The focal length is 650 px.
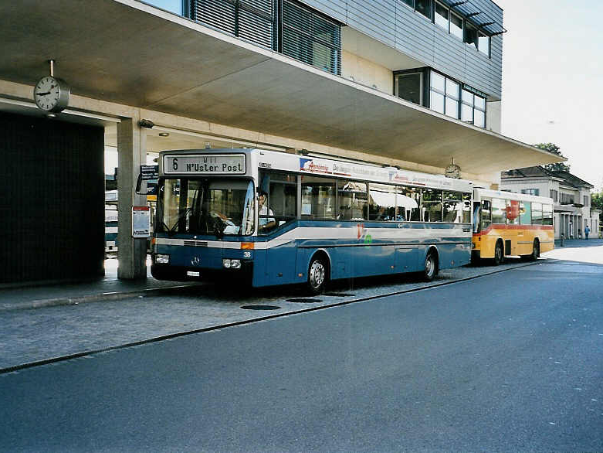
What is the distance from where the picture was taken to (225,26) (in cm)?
1697

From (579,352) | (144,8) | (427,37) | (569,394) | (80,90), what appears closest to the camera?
(569,394)

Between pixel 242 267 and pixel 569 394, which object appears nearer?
pixel 569 394

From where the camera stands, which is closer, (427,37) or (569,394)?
(569,394)

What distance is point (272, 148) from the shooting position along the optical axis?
23.4 metres

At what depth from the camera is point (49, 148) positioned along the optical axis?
1690 cm

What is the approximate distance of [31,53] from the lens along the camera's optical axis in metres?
13.3

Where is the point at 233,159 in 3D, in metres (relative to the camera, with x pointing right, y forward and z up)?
(-1.42, 13.68, 1.40)

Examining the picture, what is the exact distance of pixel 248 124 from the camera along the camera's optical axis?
20.3m

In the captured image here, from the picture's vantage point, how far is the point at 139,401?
588cm

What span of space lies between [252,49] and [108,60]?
11.2 feet

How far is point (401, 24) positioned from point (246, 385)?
21560 millimetres

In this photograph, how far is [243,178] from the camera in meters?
13.6

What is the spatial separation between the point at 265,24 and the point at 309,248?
7188 mm

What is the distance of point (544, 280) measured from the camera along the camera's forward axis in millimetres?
19322

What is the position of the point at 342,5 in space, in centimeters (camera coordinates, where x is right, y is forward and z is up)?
(137, 2174, 738)

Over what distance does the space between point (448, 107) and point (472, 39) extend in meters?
4.83

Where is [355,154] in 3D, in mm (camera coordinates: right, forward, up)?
(2249, 27100, 3002)

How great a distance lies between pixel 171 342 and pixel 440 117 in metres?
19.3

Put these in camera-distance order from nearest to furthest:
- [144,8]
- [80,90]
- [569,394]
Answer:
1. [569,394]
2. [144,8]
3. [80,90]

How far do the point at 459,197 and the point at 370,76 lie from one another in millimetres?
7831

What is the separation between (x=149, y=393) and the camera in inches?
243
